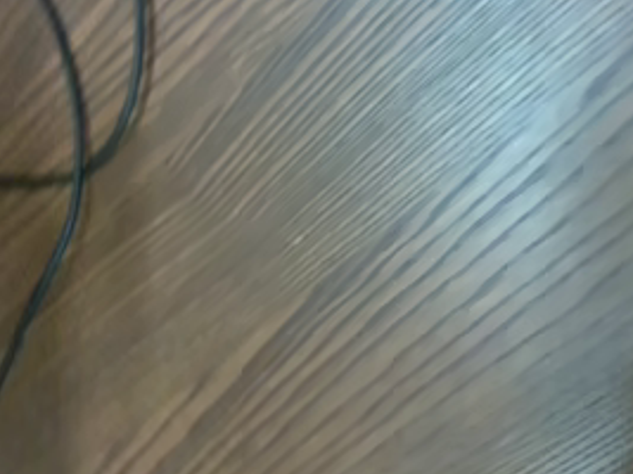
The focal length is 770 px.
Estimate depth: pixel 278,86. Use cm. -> About 34.3 centimeters from the camera.
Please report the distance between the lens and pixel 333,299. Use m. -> About 0.354 meters.
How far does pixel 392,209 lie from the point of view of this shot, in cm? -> 33.4 centimeters, roughly.
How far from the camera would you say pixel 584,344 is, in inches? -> Roughly 12.3 inches from the viewpoint.
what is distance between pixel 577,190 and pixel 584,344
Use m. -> About 0.065 meters.
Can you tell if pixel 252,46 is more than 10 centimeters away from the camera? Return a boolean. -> True
